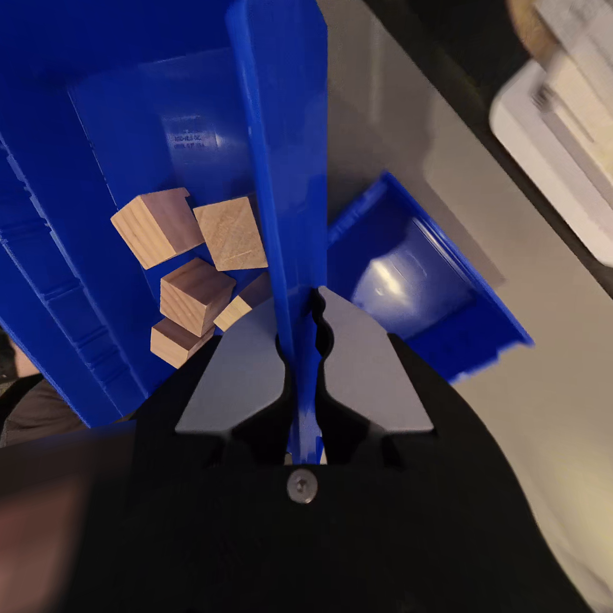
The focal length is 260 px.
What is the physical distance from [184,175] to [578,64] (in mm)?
241

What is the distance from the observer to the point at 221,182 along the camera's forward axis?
17.0 centimetres

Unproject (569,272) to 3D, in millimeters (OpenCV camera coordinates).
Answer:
(302, -40, 296)

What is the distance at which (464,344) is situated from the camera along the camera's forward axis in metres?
0.303

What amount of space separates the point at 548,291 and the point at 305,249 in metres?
0.355

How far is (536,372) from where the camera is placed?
34.8 centimetres

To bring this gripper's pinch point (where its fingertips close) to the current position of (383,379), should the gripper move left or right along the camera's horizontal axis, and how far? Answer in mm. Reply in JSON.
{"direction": "right", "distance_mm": 25}

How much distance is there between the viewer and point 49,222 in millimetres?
182

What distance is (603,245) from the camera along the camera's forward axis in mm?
275

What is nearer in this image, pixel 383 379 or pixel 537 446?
pixel 383 379

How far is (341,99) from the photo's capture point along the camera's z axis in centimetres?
29.8

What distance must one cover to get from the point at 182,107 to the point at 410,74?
252 millimetres

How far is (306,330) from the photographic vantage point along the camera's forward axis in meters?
0.120

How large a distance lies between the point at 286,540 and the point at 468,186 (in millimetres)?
359

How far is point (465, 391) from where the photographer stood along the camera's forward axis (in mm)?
388

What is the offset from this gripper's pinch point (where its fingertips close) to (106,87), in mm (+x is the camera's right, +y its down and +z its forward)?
(-127, -134, 19)

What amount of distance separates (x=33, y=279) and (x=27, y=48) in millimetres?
134

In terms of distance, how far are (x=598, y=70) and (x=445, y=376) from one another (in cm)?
25.4

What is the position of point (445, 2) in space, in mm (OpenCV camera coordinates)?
(132, -290, 245)

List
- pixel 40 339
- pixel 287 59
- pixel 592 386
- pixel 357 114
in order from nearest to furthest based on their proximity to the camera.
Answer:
pixel 287 59 < pixel 40 339 < pixel 357 114 < pixel 592 386

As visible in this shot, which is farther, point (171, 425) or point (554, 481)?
point (554, 481)

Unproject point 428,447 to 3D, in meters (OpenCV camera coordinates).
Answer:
(0.029, 0.033, 0.061)

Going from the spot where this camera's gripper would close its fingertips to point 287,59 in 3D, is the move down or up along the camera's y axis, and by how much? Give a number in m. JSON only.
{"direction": "up", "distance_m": 0.068}

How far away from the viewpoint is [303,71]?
0.091 m

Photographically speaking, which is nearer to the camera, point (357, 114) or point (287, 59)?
point (287, 59)

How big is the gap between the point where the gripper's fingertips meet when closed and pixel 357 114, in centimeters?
27.3

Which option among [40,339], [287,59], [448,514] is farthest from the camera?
[40,339]
